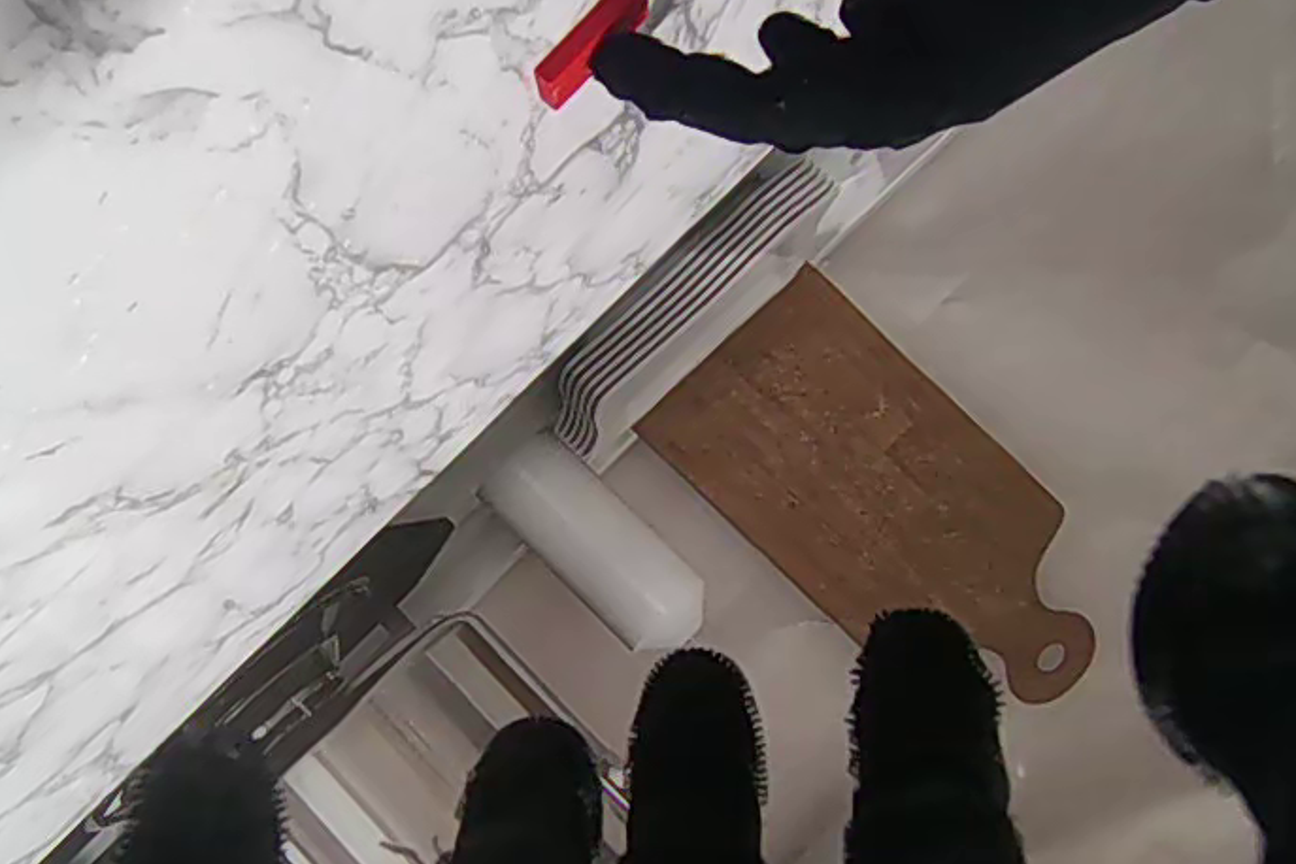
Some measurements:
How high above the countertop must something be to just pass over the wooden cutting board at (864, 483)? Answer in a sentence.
It reaches 355 millimetres.
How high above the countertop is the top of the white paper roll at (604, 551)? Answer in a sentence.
Its top is 165 millimetres up.
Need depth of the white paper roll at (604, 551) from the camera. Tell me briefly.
About 659 millimetres.
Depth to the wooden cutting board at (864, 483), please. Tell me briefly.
Around 677 millimetres.
